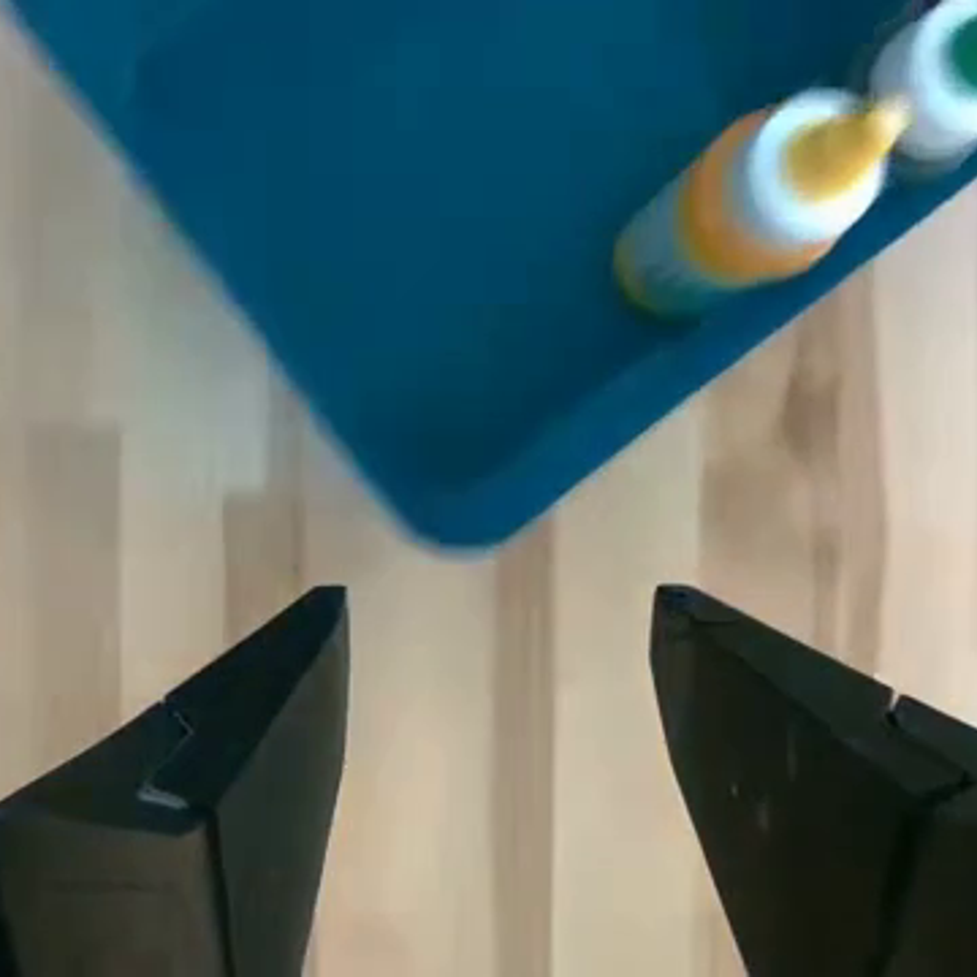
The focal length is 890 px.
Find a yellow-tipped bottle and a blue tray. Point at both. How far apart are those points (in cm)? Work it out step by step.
Yellow-tipped bottle: at (769, 199), depth ≈ 17.2 cm
Blue tray: at (400, 153), depth ≈ 26.4 cm
Difference across the image ≈ 8.7 cm
Depth difference = 26.4 - 17.2 = 9.2 cm
Distance = √(difference across the image² + depth difference²) = √(8.7² + 9.2²) = 12.7 cm
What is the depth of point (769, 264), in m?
0.184
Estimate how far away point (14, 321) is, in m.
0.261
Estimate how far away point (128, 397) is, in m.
0.263
